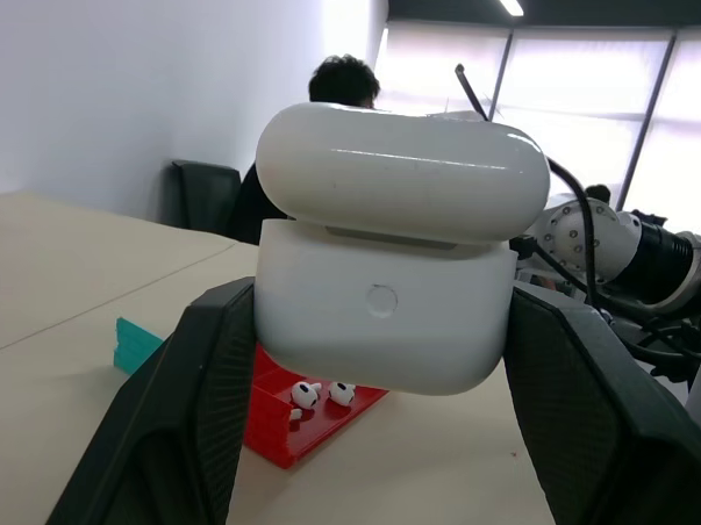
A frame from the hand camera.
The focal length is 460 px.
Query: What is the depth value of the surface at (378, 186)? In inches, please. A rough figure will do.
Result: 3 inches.
Query: the surface at (319, 373) further from lens than the surface at (342, 440)
Yes or no?
Result: No.
Query: Give the depth of the surface at (483, 162) relative to the camera. In inches, please. A rough figure will do.
Result: 3 inches.
Query: How much is the distance from the surface at (412, 279) to the surface at (319, 373)? In inches, please. A rough figure will do.
Result: 1 inch.
Query: How far is the surface at (378, 301) from me, looking through this camera? In inches, please. A rough figure will do.
Result: 3 inches.
Query: I'd like the distance from the camera to the surface at (205, 516). In inches, please. A rough figure will do.
Result: 3 inches.
Query: From the surface at (205, 516), how far is the surface at (483, 162)? In inches, please. A rough figure will do.
Result: 3 inches.
